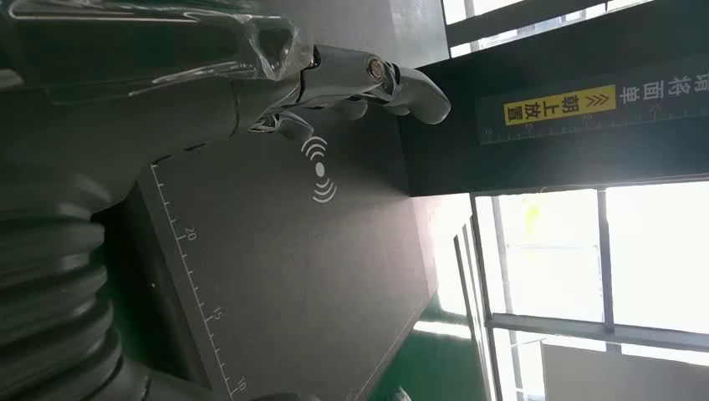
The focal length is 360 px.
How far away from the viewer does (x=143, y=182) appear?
177 millimetres
